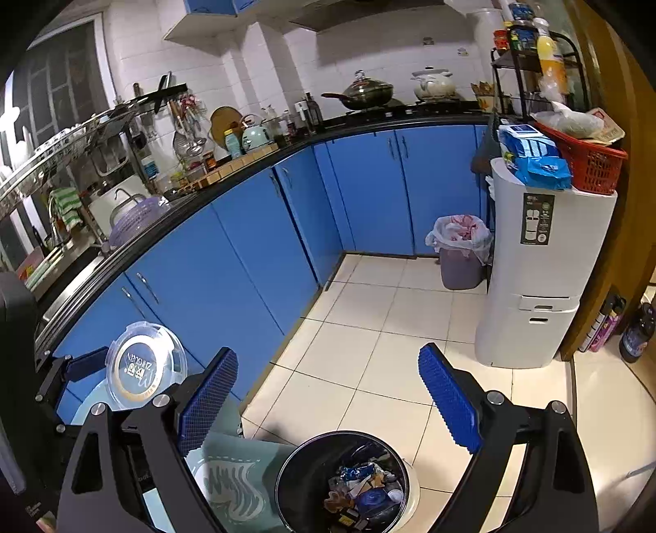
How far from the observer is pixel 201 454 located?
24.2 centimetres

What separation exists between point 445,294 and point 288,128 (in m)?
1.323

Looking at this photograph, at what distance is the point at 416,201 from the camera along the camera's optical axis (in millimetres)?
1147

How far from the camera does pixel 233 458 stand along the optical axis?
29.2cm

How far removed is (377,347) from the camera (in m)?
1.005

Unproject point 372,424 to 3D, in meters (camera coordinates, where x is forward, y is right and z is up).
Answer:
(0.750, 0.151, -0.497)

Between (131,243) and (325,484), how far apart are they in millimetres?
802

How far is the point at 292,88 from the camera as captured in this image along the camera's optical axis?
1.313 m

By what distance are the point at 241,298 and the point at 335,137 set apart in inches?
34.16

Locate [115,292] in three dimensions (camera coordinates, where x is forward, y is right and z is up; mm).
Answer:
(479, -550, -35)

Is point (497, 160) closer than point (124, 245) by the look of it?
Yes

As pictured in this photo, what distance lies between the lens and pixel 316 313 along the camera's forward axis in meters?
1.262

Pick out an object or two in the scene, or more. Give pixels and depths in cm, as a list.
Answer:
- white bag [447, 237]: 98.3 cm
- white appliance [541, 279]: 47.6 cm
- lid [144, 365]: 14.5 cm

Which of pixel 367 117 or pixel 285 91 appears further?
pixel 285 91

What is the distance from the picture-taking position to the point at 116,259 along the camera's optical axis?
1.591ft

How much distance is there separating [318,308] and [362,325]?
273 mm

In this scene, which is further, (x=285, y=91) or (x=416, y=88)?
(x=285, y=91)

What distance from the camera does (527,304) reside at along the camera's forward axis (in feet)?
1.784
